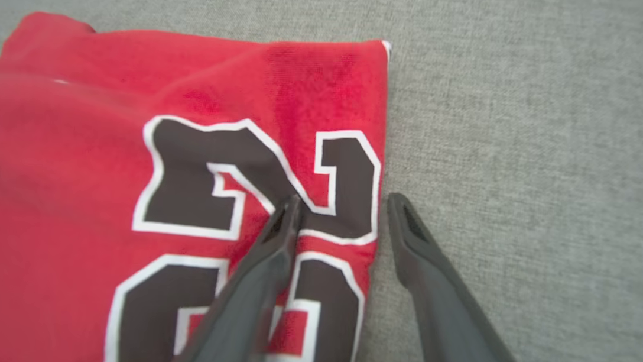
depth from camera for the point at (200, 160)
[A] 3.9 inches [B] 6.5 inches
A
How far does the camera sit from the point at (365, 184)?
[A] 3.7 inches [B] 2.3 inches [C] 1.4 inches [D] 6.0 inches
A
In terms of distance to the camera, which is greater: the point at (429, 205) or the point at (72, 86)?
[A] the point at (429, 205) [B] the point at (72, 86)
B
